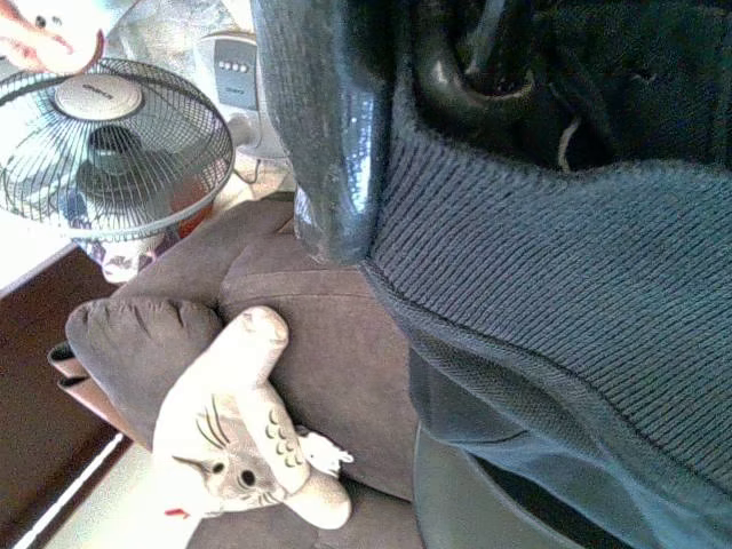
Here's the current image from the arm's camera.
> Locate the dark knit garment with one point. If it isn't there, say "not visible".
(572, 262)
